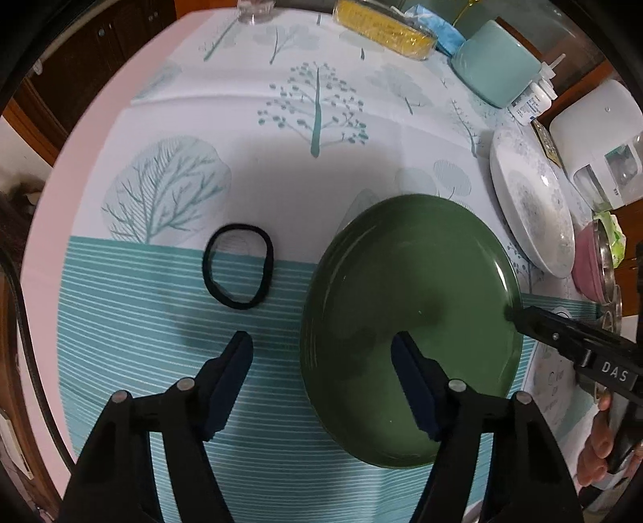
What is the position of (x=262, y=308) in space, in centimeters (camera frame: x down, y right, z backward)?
(1.9, -3.0, -12.7)

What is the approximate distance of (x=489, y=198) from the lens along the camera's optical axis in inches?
7.15

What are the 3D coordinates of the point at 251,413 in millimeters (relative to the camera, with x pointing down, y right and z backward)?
(77, -37, -116)

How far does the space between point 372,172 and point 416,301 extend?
0.295 ft

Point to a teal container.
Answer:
[495,62]

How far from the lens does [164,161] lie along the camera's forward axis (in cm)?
12.9

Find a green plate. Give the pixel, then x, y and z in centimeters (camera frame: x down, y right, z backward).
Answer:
(410,322), at (3.0, 5.5, -14.1)

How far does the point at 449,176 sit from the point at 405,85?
0.384 feet

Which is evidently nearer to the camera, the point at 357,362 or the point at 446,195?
the point at 357,362

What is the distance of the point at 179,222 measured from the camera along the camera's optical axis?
12.6 cm

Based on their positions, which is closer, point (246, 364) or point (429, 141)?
point (246, 364)

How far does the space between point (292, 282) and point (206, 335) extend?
0.182ft

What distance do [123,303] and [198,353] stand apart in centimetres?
5.6

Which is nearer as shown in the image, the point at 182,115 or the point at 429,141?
the point at 182,115

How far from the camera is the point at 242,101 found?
0.149 m

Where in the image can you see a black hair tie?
(238,268)

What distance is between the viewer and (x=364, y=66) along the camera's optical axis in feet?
0.605

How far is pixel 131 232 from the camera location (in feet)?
0.387

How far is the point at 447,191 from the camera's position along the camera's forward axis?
0.169 m

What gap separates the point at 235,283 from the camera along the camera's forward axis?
12.7cm
